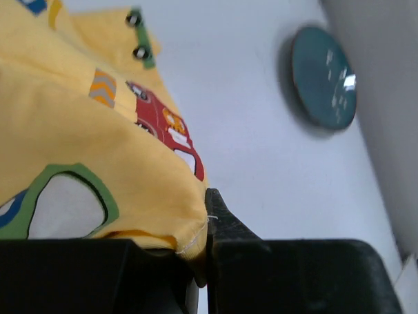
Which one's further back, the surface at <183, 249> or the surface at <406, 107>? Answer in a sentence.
Between the surface at <183, 249> and the surface at <406, 107>, the object deeper in the scene is the surface at <406, 107>.
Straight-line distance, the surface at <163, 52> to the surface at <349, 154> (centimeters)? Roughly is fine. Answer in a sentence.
Taking depth into account, the surface at <163, 52> and the surface at <349, 154> are 44 centimetres apart.
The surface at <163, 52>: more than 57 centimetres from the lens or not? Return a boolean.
False
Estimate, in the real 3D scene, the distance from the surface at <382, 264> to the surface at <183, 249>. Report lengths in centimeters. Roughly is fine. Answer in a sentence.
distance from the surface at <382, 264> to the surface at <183, 249> is roughly 5 centimetres
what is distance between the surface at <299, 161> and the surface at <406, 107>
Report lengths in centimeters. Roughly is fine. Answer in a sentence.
Between the surface at <299, 161> and the surface at <406, 107>, the distance is 33 centimetres.
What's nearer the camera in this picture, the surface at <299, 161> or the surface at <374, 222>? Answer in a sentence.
Of the surface at <374, 222> and the surface at <299, 161>, the one nearer the lens is the surface at <299, 161>.
